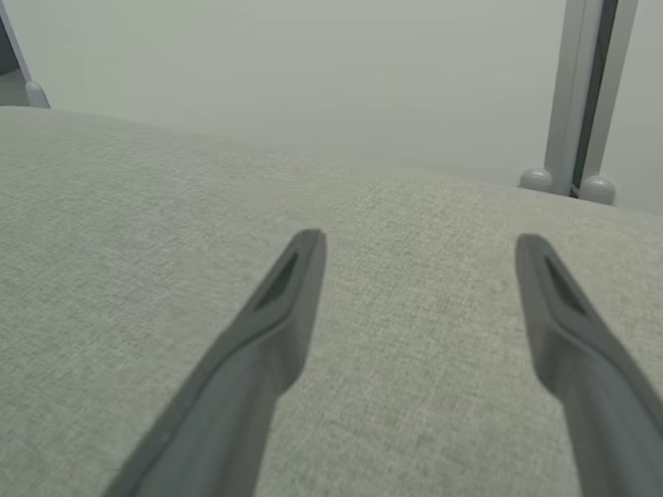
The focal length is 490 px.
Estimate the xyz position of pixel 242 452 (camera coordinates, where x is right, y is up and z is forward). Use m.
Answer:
(-0.012, -0.027, 0.070)

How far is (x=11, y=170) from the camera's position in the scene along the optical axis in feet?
1.15

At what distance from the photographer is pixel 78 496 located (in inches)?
5.73

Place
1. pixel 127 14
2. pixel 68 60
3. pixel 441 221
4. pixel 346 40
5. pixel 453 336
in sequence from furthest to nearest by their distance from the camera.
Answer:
pixel 68 60 → pixel 127 14 → pixel 346 40 → pixel 441 221 → pixel 453 336

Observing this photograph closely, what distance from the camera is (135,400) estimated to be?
17.0 centimetres

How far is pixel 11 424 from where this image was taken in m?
0.17

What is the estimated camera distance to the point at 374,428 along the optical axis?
5.83 inches

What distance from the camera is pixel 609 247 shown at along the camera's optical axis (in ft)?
0.72

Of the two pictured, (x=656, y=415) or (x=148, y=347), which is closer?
(x=656, y=415)

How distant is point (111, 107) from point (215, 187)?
734mm

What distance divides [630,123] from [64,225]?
50.2 cm

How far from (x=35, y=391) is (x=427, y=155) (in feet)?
1.70

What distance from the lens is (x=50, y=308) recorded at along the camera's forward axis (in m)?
0.21

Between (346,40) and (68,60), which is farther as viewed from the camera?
(68,60)

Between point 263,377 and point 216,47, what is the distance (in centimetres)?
72.7

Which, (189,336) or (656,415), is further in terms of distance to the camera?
(189,336)

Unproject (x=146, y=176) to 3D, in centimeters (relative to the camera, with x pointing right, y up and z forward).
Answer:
(-11.3, 4.6, 32.6)

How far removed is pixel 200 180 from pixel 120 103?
693 mm

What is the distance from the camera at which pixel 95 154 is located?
1.218 ft

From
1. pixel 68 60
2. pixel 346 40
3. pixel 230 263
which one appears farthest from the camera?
pixel 68 60

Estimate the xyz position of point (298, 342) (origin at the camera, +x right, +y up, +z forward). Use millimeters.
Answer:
(-5, -16, 87)

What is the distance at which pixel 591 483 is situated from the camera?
65mm

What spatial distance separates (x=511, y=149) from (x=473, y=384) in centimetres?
45.5
